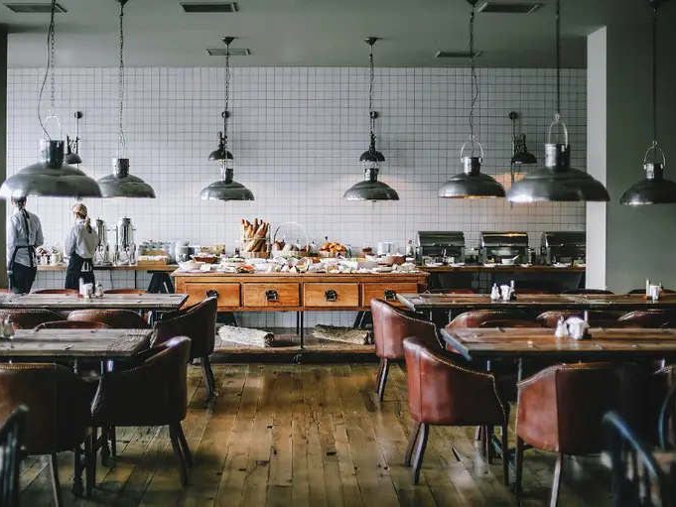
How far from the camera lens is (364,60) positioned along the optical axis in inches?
381

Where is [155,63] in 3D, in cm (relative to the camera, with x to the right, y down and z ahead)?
(-249, -258, 983)

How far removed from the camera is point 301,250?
32.6 feet

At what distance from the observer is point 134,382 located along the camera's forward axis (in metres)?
4.02

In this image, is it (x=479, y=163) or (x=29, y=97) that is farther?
(x=29, y=97)

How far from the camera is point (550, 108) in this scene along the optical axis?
10.4 m

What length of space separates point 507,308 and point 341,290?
1996 millimetres

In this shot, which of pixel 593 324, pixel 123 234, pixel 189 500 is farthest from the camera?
pixel 123 234

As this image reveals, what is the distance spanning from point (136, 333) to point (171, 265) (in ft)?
15.5

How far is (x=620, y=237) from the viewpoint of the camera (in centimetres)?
774

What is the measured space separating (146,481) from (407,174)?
272 inches

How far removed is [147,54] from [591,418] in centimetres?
749

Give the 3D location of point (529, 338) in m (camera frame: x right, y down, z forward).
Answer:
(1.17, 0.52, 4.48)

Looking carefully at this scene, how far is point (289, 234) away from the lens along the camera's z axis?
10.3 metres

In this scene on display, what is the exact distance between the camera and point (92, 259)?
28.9ft

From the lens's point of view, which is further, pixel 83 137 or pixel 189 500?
pixel 83 137

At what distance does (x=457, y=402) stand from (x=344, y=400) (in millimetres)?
2239

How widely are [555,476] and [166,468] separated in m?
2.27

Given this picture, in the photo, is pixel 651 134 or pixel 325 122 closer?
pixel 651 134

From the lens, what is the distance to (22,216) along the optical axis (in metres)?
7.78

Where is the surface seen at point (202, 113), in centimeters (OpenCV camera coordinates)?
(-191, -197, 1018)

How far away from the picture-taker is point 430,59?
380 inches

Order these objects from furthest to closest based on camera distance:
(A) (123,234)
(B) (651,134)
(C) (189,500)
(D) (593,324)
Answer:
(A) (123,234)
(B) (651,134)
(D) (593,324)
(C) (189,500)
